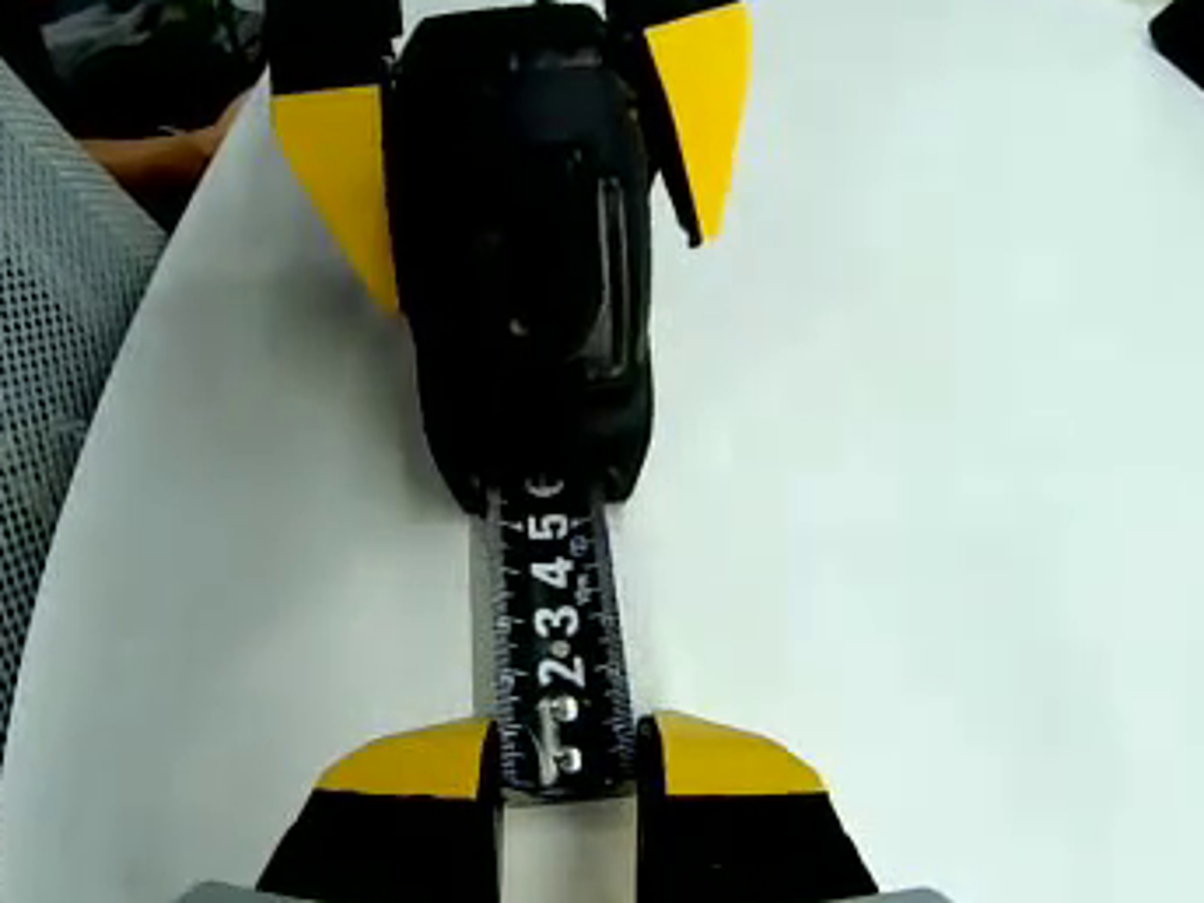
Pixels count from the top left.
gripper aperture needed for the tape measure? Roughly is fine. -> 2 cm.
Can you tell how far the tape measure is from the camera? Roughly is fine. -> 13 cm.
